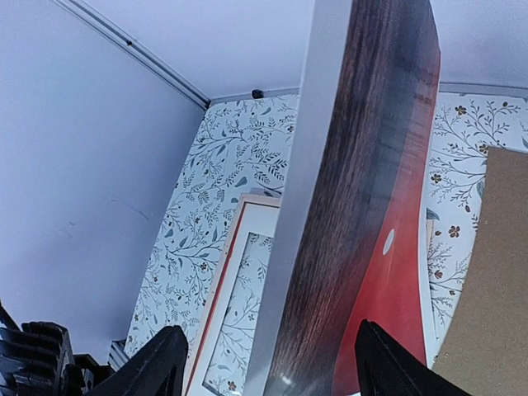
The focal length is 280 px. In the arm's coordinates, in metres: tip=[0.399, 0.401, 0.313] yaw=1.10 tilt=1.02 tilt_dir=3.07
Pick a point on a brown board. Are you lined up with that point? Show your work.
Brown board: at (483, 358)
Going straight down, the gripper lands at: (392, 319)
Offset right in the image ≈ 0.114 m
Offset up in the image ≈ -0.073 m
Image right, in the arm's axes = (cos(yaw), sin(yaw)) = (cos(1.10), sin(1.10)) = (0.454, 0.891)
Image up, in the arm's axes = (-sin(yaw), cos(yaw)) = (-0.891, 0.454)
Move = offset right × image right + offset up × image up = 0.114 × (0.454, 0.891) + (-0.073) × (-0.891, 0.454) = (0.117, 0.068) m
Goal = tip + move = (0.399, 0.401) + (0.117, 0.068) = (0.516, 0.469) m
Distance to move = √(0.117² + 0.068²) = 0.135 m
Lined up (within 0.02 m)? 0.135 ≥ 0.02, so no
